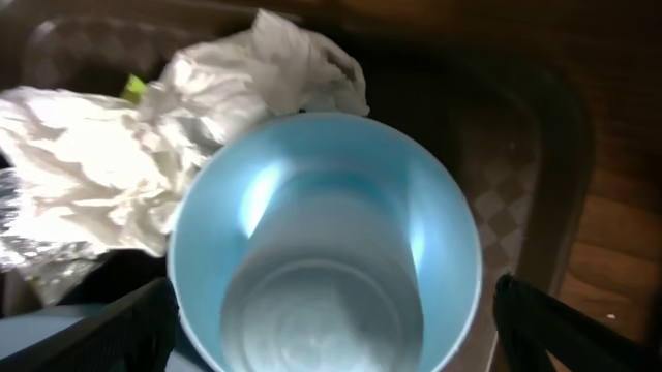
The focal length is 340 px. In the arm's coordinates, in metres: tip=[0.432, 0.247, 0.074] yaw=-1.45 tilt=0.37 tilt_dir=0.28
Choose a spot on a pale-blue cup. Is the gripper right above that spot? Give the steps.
Pale-blue cup: at (322, 279)
Spot straight below the gripper: (327, 307)
Offset right in the image ≈ -0.001 m
Offset up in the image ≈ 0.011 m
Image right, in the arm's axes = (cos(yaw), sin(yaw)) = (cos(-1.45), sin(-1.45)) = (0.121, -0.993)
Image up, in the arm's axes = (-sin(yaw), cos(yaw)) = (0.993, 0.121)
Move = offset right * image right + offset up * image up = -0.001 * (0.121, -0.993) + 0.011 * (0.993, 0.121) = (0.011, 0.002) m
Target = tip + move = (0.432, 0.247) + (0.011, 0.002) = (0.443, 0.249) m
Length of the move = sqrt(0.011^2 + 0.002^2) = 0.011 m
Lined up (within 0.02 m)? 0.011 < 0.02, so yes
